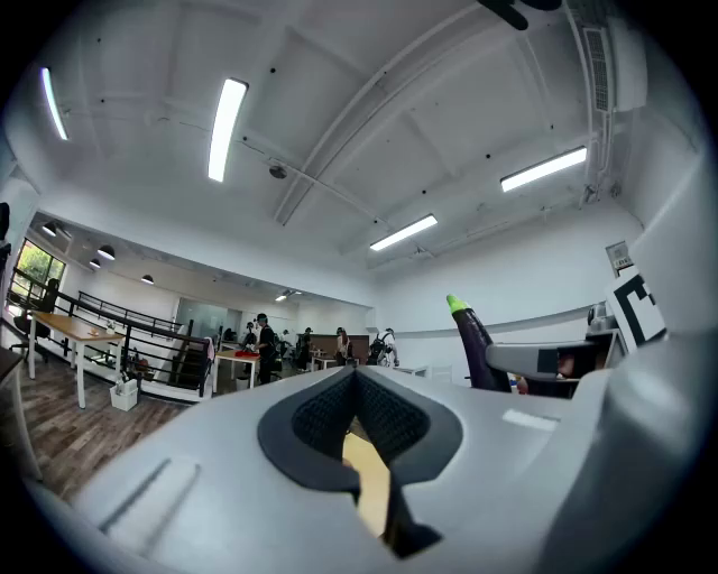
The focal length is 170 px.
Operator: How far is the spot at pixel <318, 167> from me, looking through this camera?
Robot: Approximately 2.22 m.
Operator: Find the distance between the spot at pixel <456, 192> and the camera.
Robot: Estimated at 2.35 m.
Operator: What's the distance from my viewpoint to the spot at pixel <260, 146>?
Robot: Close to 1.85 m.
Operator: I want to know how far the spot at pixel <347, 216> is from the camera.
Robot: Depth: 3.20 m.
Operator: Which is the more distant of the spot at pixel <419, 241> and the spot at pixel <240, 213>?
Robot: The spot at pixel <419, 241>.
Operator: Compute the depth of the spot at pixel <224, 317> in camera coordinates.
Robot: Approximately 5.26 m.
